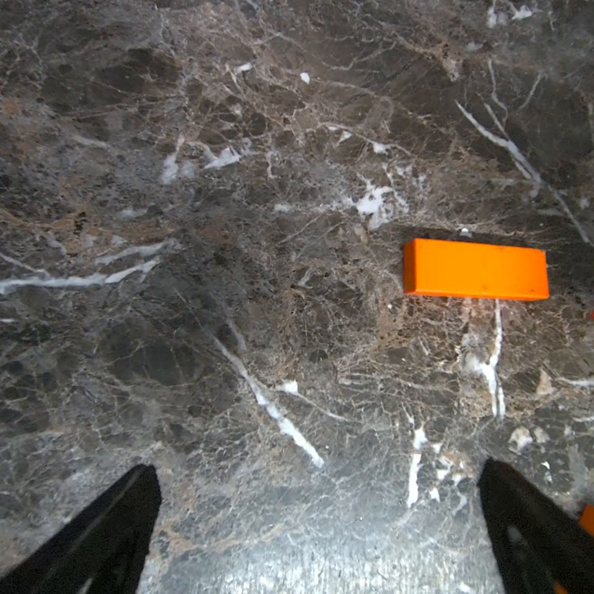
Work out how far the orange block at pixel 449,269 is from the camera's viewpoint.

Roughly 19.1 cm.

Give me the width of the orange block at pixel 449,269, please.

Approximately 3.0 cm.

